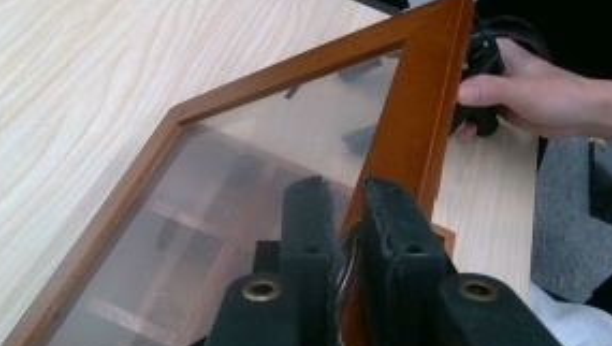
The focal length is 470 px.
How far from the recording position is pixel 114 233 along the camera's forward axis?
27.5cm

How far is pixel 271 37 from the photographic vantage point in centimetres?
45.5

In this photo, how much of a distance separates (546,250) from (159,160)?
132.9 centimetres

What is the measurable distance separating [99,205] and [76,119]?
0.078m

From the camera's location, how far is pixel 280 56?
1.451 feet

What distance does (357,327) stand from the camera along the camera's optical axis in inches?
3.85

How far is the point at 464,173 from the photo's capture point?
41.3 cm

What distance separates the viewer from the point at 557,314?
40.5 cm

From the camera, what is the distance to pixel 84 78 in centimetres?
37.5

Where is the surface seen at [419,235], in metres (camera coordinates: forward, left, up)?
(0.083, -0.020, -0.011)

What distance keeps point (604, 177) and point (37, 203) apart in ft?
5.679

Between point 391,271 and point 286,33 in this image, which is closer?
point 391,271

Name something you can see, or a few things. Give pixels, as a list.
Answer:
- frame bar [424,91]

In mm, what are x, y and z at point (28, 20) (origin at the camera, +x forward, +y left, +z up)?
(396, 237, 130)

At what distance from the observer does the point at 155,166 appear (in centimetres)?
30.6

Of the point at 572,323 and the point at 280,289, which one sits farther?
the point at 572,323

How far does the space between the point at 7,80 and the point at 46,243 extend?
147 mm

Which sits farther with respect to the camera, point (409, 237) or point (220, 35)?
point (220, 35)
